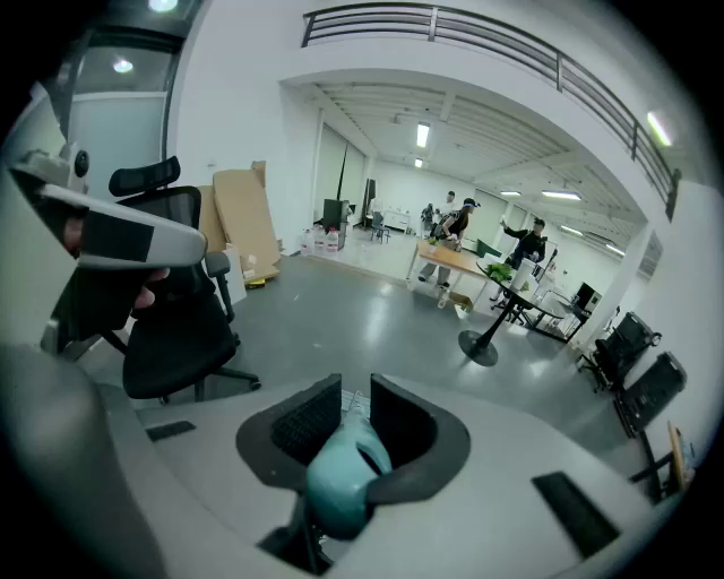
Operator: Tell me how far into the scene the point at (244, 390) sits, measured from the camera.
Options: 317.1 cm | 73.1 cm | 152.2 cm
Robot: 73.1 cm
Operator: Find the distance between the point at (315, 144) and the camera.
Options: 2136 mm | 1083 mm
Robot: 2136 mm
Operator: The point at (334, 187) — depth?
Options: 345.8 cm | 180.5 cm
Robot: 345.8 cm
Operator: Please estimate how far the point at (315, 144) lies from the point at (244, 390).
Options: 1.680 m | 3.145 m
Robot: 3.145 m
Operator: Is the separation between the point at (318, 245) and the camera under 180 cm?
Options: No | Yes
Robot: No
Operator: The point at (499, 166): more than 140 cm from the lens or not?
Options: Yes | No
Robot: Yes
